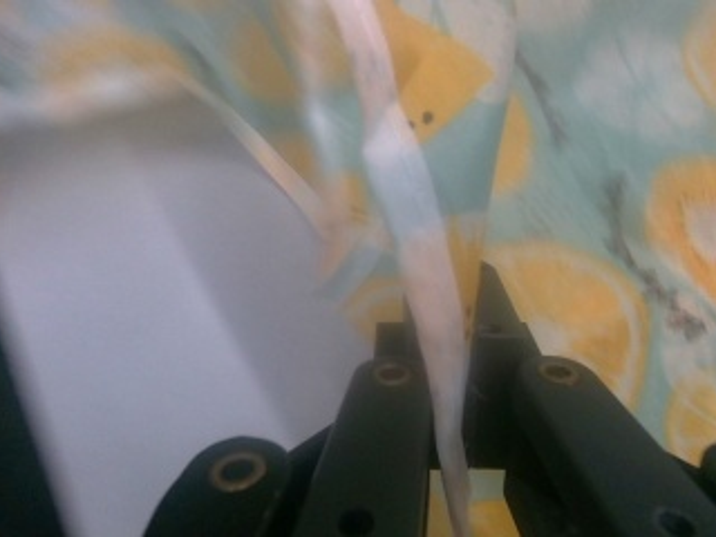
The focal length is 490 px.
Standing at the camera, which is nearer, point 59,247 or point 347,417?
point 347,417

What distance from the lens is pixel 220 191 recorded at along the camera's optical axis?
0.16 meters

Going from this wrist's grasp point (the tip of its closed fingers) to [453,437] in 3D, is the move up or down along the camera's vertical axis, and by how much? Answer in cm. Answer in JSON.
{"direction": "down", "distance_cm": 2.0}

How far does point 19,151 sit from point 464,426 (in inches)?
6.23

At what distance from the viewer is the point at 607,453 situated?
0.178ft

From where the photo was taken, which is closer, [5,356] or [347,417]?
[347,417]

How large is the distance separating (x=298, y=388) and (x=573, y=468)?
8.8 cm

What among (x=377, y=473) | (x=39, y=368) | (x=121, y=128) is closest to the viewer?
(x=377, y=473)

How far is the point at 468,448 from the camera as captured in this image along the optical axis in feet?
0.25

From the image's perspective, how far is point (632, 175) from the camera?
0.530 feet

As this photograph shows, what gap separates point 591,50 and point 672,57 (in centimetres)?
3.0

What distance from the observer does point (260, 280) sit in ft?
0.48

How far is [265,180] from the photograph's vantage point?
158 millimetres

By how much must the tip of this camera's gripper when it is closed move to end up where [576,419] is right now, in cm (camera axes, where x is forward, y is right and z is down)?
(-5.1, 0.9, 1.3)

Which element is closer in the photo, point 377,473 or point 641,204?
point 377,473

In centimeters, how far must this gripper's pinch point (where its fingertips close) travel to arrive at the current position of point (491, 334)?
3.3

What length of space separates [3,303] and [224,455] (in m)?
0.12

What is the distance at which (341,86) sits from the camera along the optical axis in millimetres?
156

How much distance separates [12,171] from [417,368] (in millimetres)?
149

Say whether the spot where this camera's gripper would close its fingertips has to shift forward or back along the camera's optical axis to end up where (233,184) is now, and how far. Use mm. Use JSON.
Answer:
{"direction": "forward", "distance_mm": 49}

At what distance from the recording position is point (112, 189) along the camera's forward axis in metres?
0.16

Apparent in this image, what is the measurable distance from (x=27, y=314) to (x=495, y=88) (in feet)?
0.53

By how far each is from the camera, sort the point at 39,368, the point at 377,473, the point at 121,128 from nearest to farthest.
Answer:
the point at 377,473 → the point at 39,368 → the point at 121,128

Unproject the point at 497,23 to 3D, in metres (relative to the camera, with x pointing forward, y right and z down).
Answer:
(0.174, 0.052, -0.090)

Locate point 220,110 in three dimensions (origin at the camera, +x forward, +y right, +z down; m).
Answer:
(0.166, -0.045, -0.052)

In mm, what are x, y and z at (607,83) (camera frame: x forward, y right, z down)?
(169, 91, -67)

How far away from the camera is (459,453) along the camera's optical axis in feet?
0.25
